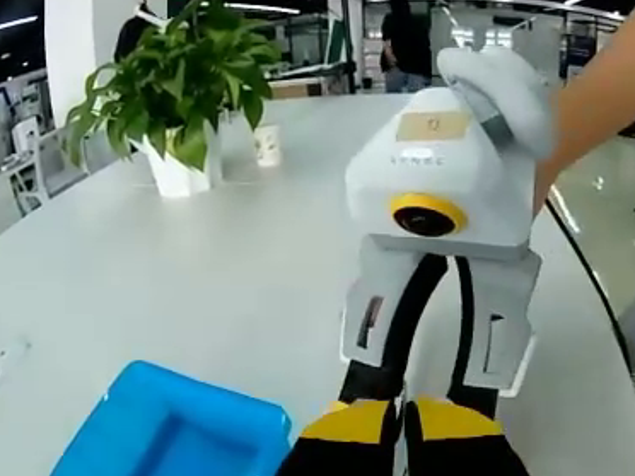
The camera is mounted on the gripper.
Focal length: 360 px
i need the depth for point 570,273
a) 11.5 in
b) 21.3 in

a

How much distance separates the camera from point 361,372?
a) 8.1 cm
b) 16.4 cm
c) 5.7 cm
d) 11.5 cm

b

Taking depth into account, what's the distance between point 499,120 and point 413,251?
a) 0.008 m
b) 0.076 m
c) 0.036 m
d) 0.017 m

b

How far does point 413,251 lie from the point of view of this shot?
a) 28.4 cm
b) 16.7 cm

b

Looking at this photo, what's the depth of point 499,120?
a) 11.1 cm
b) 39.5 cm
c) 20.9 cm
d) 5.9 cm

a

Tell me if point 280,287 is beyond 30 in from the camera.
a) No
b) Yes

a

